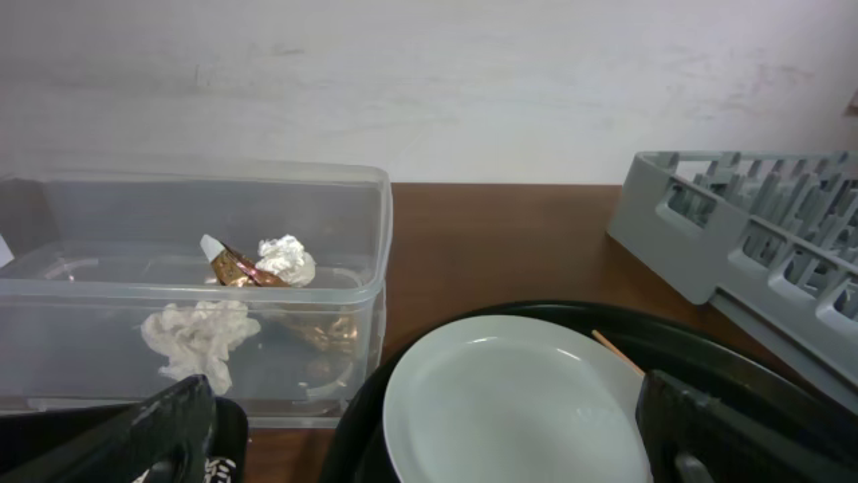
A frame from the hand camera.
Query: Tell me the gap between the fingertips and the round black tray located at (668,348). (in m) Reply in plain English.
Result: The gap is 0.337 meters.
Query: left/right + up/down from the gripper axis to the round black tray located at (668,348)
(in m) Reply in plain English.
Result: Move 0.199 meters to the right and 0.165 meters down.
